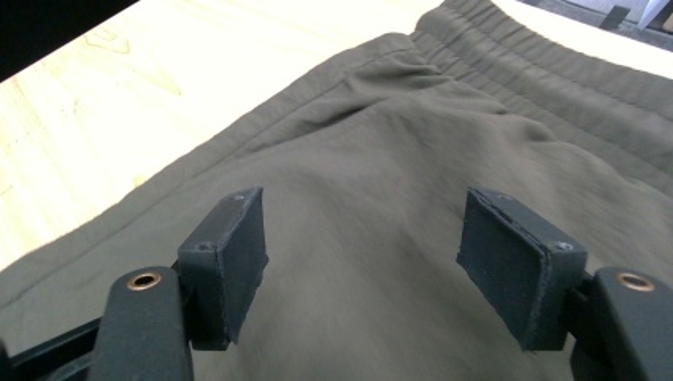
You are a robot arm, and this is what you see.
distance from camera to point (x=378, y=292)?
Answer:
0.133 metres.
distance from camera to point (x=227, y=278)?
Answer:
0.071 metres.
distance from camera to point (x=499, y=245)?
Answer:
0.081 metres.
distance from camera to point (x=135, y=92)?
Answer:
0.231 metres.
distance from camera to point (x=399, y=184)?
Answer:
0.150 metres.
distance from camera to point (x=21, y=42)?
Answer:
0.282 metres.
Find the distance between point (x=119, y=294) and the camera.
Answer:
0.062 metres.
